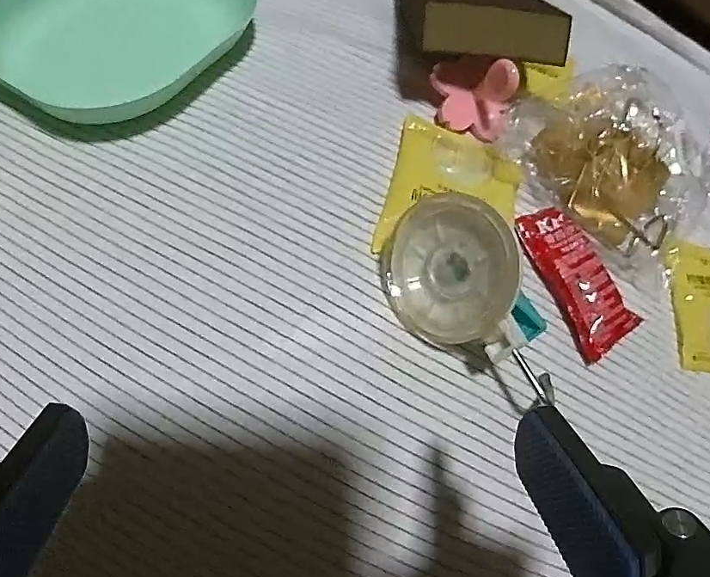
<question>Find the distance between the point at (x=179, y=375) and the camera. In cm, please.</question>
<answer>16.8</answer>
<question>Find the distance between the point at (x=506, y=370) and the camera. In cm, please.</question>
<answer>19.5</answer>
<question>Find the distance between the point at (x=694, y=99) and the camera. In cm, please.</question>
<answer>32.1</answer>
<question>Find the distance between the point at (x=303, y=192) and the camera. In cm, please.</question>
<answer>21.0</answer>
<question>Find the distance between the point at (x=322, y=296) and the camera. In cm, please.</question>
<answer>19.2</answer>
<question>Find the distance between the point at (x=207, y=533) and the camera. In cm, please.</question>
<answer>14.8</answer>
